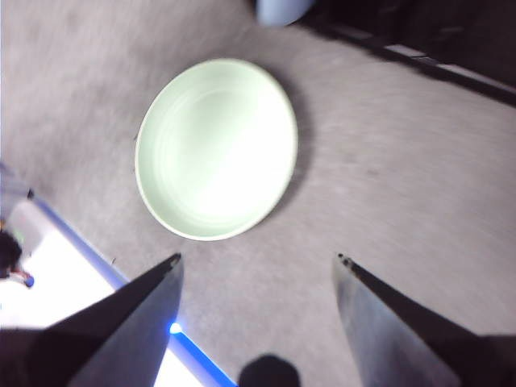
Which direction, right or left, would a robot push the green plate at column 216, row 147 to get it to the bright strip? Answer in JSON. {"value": "left"}
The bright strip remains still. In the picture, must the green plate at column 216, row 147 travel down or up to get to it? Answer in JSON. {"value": "down"}
